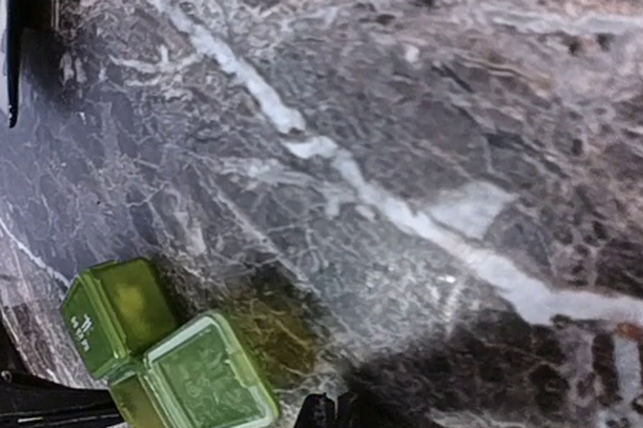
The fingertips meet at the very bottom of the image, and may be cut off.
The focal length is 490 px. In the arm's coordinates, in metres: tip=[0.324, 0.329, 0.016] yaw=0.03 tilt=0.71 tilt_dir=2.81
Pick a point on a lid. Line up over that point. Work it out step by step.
Lid: at (215, 398)
Going straight down, the gripper lands at: (347, 403)
Gap right in the picture ≈ -0.025 m
Gap up in the picture ≈ -0.002 m
Picture right, in the arm's axes = (cos(yaw), sin(yaw)) = (cos(0.03), sin(0.03)) = (1.000, 0.030)
Picture up, in the arm's axes = (-sin(yaw), cos(yaw)) = (-0.030, 1.000)
Move = gap right × picture right + gap up × picture up = -0.025 × (1.000, 0.030) + (-0.002) × (-0.030, 1.000) = (-0.025, -0.003) m
Target = tip + move = (0.324, 0.329) + (-0.025, -0.003) = (0.299, 0.326) m
Distance to move = √((-0.025)² + (-0.003)²) = 0.025 m
Lined up before moving (within 0.02 m)? 0.025 ≥ 0.02, so no
